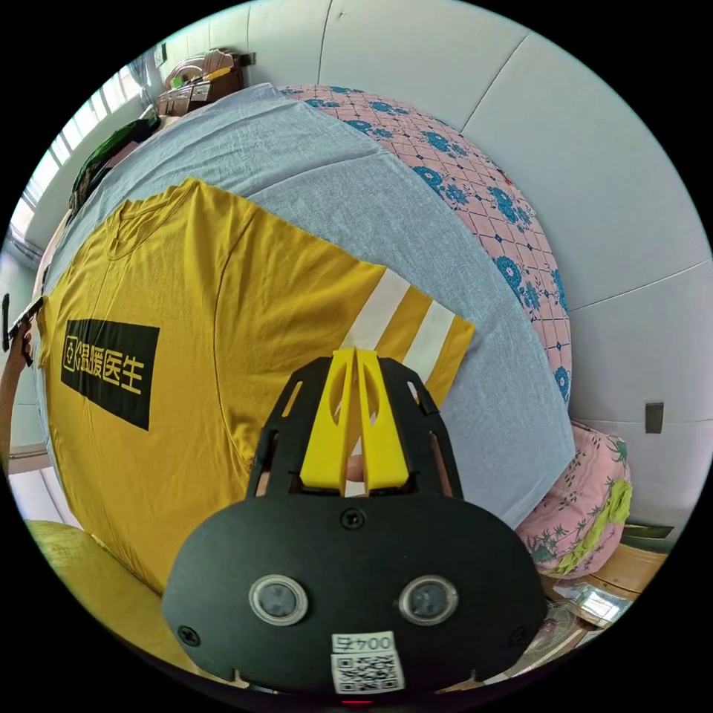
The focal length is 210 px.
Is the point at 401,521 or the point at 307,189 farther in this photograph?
the point at 307,189

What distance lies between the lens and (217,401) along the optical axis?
0.551 feet

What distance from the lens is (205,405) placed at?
0.548 feet

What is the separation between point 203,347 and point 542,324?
17.70 inches

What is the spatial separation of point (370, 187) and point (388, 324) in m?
0.195

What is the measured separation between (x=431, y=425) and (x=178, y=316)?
254 mm

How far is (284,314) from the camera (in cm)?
18.6

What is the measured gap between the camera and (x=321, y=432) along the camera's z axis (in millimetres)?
73

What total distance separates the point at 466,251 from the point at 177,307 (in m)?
0.354

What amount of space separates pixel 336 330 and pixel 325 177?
0.716 ft

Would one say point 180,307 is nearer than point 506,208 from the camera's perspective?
Yes

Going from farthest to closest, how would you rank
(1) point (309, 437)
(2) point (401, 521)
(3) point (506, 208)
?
(3) point (506, 208) → (1) point (309, 437) → (2) point (401, 521)

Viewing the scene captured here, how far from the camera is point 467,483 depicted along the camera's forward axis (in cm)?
19.9

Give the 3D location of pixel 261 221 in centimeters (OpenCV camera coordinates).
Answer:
(-11.1, -15.9, 19.1)

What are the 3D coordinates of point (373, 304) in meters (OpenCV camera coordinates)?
(0.015, -0.056, 0.200)

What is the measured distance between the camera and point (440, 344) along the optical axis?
0.668 feet

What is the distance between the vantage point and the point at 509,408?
21.4 centimetres

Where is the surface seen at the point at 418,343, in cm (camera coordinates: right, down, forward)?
(6.0, -1.7, 20.2)

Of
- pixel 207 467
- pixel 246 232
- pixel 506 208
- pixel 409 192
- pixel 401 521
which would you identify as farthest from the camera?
pixel 506 208

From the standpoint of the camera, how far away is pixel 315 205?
20.6 centimetres

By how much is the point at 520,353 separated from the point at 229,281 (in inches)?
13.99

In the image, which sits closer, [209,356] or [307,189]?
[209,356]
